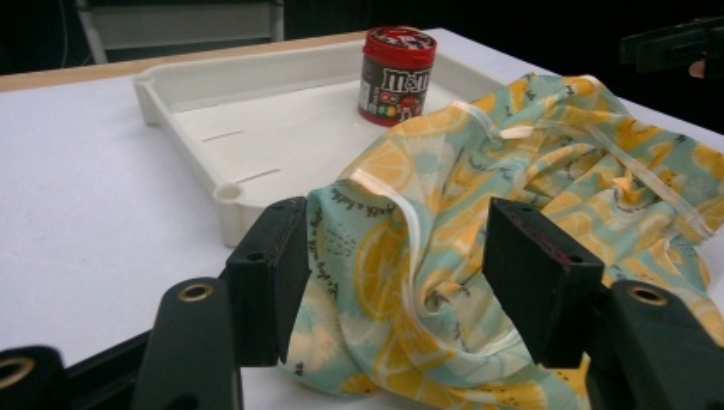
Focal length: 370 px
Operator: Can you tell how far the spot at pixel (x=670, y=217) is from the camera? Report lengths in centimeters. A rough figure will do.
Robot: 23
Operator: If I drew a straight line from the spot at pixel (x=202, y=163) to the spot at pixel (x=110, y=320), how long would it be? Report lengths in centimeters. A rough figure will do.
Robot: 10
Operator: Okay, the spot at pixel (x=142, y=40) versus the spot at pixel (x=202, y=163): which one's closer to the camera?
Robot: spot at pixel (x=202, y=163)
